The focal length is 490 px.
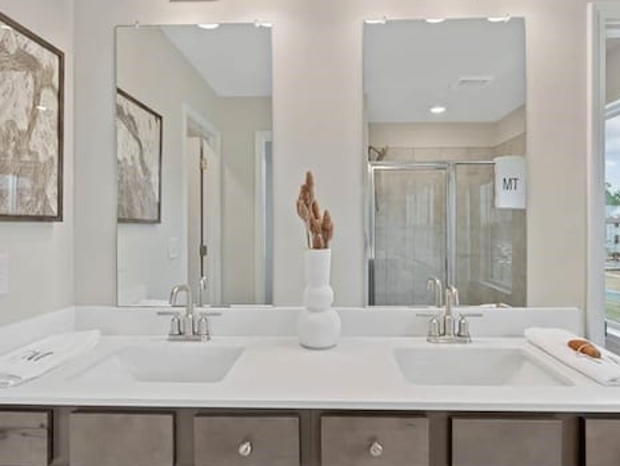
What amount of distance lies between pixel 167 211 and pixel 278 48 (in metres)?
0.73

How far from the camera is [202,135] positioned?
6.09 feet

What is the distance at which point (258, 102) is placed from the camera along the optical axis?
5.99ft

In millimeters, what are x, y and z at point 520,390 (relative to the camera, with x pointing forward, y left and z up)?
(1144, -503, -376)

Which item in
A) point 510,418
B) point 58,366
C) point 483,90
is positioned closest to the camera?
point 510,418

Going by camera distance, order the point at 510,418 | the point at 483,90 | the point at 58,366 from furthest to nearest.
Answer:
the point at 483,90, the point at 58,366, the point at 510,418

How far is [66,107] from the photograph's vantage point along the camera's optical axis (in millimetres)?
1786

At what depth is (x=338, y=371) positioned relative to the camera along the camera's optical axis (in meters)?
1.32

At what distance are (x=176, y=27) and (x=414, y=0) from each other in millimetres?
879

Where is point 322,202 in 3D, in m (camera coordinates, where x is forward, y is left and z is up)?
(1.81, -0.05, 0.11)

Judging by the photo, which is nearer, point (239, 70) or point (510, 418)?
point (510, 418)

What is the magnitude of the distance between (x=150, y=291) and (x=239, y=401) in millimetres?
852

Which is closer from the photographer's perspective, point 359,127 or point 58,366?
point 58,366

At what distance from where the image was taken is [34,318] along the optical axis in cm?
157

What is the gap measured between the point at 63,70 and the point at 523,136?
65.0 inches

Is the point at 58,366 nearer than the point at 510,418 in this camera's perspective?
No

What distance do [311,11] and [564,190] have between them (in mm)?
1127

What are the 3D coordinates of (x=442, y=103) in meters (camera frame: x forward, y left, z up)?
(1.78, -0.48, 0.47)

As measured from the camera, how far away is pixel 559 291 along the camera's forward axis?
174cm

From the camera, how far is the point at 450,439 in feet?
3.59

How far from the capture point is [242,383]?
48.2 inches

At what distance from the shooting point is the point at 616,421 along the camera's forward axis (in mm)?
1064

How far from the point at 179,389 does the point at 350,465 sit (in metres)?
0.44
